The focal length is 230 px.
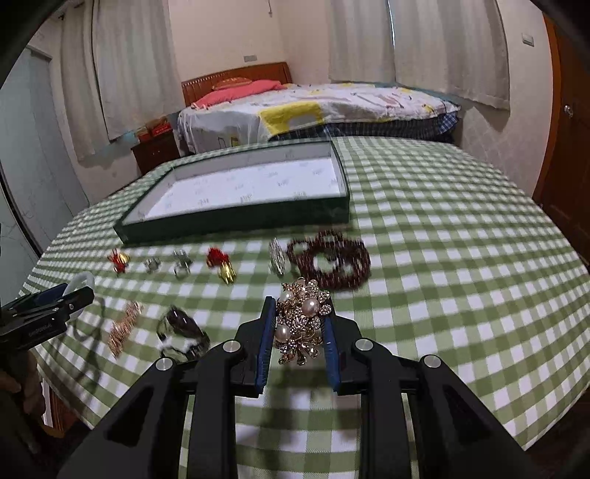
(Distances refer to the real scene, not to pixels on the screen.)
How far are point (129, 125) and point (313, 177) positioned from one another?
245.5 cm

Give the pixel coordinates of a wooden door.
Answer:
(568,147)

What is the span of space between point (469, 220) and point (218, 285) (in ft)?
0.951

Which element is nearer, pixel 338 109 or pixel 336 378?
pixel 336 378

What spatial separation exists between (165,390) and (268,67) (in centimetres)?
314.3

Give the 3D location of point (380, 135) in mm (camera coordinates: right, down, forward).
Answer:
(357, -482, 848)

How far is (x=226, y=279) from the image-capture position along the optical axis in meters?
0.197

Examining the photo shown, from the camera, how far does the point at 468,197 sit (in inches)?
10.05

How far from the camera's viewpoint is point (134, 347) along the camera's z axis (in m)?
0.148

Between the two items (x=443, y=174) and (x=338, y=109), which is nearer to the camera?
(x=443, y=174)

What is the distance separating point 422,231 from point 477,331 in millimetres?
122

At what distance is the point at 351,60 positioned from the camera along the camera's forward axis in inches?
58.20

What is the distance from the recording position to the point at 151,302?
0.611 ft

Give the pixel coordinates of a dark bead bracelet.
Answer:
(330, 259)

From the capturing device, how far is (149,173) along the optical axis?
0.604 m

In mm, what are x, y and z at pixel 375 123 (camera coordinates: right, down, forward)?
(318, -507, 790)

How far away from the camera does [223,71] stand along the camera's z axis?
6.331 feet

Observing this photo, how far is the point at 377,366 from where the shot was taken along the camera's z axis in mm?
66

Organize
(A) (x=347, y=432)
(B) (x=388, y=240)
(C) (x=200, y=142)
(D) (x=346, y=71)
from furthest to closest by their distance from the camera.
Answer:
(D) (x=346, y=71)
(C) (x=200, y=142)
(B) (x=388, y=240)
(A) (x=347, y=432)
